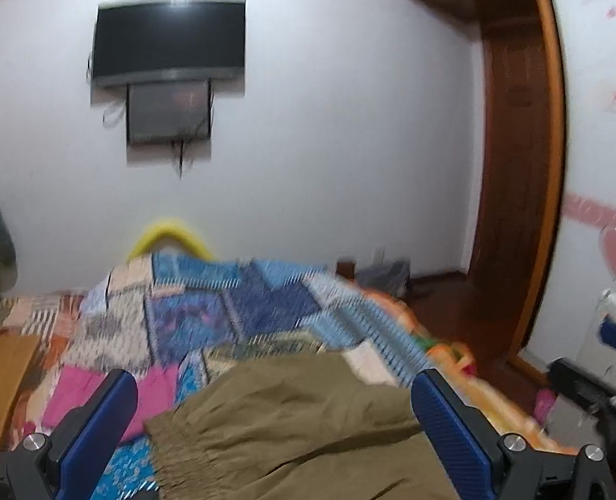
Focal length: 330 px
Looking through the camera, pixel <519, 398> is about 3.8 ft away.
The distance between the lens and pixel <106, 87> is 4.0 ft.
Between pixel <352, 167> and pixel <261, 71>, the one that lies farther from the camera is pixel <352, 167>.
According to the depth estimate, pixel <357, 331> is 2.2 ft from the camera.
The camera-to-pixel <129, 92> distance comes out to 4.0 ft.
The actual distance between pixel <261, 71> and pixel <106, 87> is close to 2.6 ft.
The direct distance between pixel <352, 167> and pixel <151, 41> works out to 4.3 ft.
